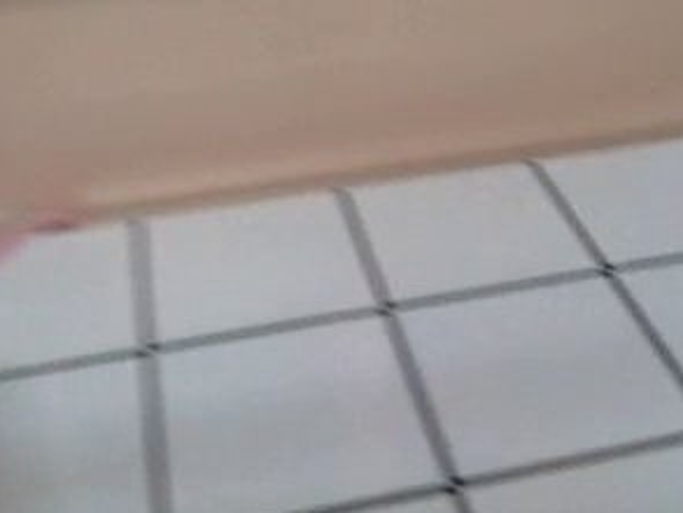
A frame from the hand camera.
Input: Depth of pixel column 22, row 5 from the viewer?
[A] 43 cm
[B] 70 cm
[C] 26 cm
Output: A
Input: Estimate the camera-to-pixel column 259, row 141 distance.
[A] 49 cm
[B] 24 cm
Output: A
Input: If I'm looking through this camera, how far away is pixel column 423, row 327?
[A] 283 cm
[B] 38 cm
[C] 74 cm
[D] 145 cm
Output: B
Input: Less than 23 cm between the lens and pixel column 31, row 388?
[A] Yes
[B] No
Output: B
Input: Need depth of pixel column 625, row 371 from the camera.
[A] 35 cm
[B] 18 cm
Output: A
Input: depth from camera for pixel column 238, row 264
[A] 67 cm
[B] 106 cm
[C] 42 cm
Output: C
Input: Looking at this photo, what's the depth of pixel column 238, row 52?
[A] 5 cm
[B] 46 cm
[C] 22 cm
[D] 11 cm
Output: B
